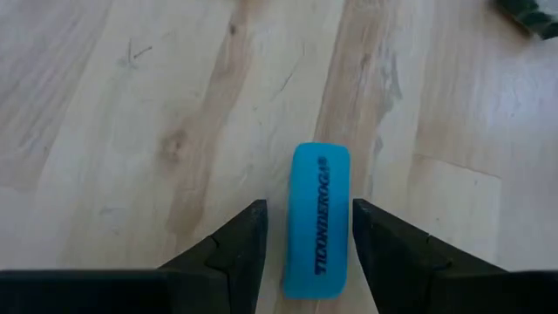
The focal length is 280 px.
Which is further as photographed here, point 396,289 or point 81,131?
point 81,131

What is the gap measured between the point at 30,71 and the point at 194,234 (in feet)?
0.301

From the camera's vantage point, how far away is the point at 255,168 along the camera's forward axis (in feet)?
0.401

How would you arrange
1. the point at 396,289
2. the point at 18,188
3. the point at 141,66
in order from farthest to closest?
the point at 141,66
the point at 18,188
the point at 396,289

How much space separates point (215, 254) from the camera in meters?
0.065

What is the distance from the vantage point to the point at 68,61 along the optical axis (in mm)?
115

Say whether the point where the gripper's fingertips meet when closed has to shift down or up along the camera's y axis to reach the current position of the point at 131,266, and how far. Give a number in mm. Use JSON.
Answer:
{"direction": "down", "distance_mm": 21}

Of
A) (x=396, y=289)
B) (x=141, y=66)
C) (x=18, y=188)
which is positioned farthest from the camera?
(x=141, y=66)

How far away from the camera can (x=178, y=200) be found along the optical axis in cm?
11.6

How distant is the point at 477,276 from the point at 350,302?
81 mm

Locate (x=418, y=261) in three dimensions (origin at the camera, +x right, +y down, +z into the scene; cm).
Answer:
(3.1, 2.2, 6.2)

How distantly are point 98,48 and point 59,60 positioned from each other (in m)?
0.015

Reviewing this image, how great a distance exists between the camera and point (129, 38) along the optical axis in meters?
0.123

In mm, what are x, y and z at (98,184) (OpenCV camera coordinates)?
(-72, 9, 110)

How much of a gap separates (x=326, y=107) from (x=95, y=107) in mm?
99

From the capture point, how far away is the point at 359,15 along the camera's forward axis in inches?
5.60

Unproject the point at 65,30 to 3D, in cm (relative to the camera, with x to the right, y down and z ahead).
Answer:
(-9.1, -5.5, 11.7)

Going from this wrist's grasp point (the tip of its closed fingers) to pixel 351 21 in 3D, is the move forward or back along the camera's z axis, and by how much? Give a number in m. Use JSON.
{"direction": "forward", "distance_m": 0.032}

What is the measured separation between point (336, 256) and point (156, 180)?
0.077 meters

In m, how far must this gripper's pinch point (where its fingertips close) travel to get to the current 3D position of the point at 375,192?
0.037

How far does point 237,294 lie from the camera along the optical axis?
0.065 meters

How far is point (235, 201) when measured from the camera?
0.119 m

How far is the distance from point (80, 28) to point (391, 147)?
146 mm

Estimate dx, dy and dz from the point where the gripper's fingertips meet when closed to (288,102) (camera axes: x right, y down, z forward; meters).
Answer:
(-0.007, -0.046, 0.020)

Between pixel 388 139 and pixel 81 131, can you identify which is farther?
pixel 388 139

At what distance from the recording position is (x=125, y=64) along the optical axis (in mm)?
121
